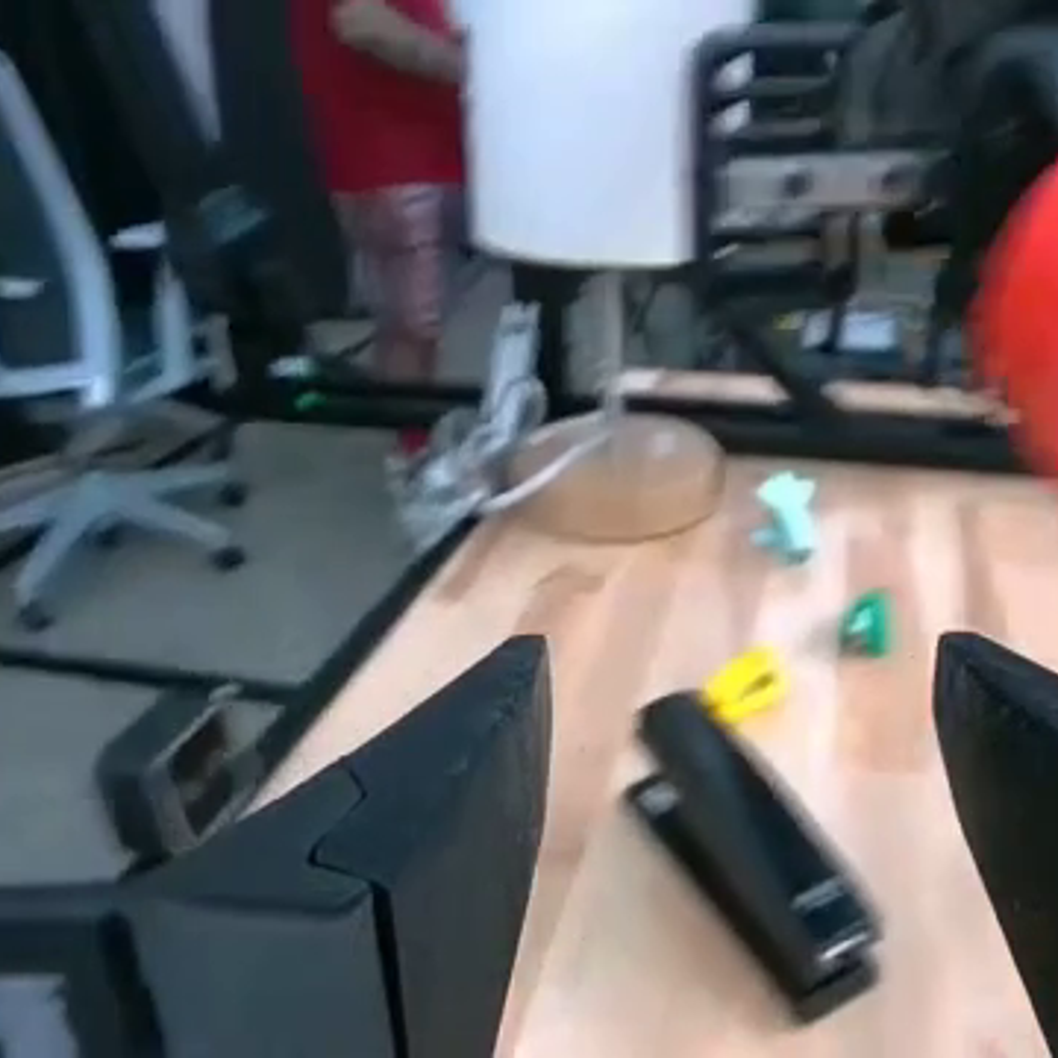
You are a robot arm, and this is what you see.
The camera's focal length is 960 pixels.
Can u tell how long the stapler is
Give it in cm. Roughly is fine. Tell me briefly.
Looks like 12 cm.
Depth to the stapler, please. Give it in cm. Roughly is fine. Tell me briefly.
That's 31 cm.
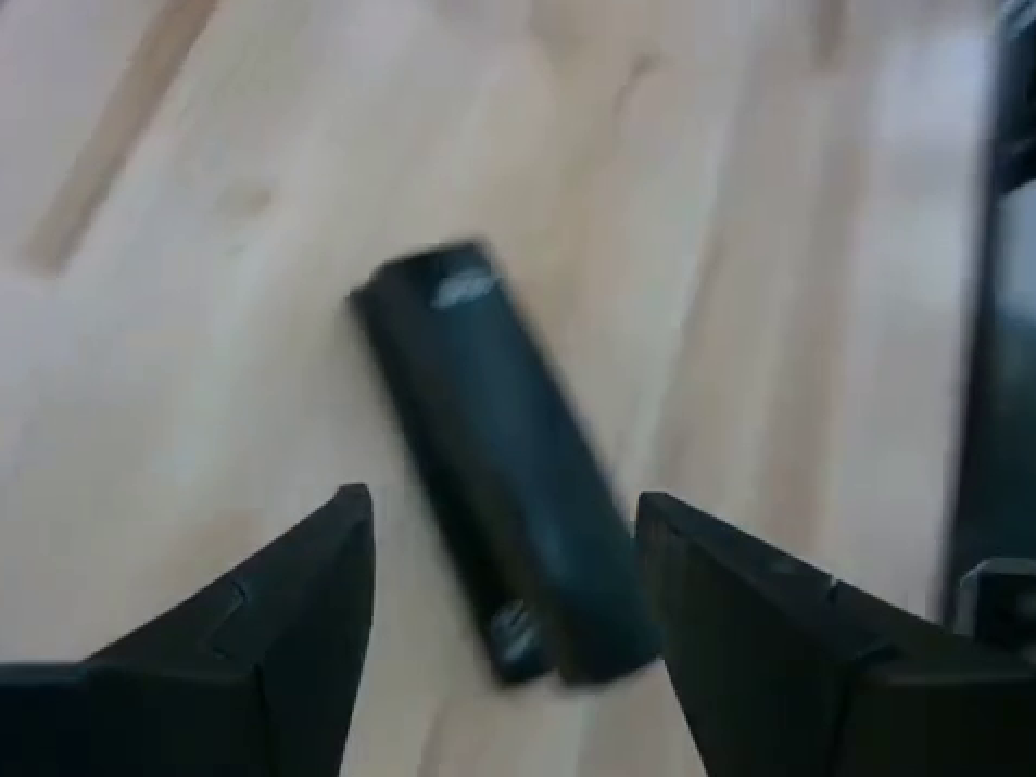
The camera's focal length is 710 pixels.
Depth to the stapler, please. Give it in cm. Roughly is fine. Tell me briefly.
That's 15 cm.
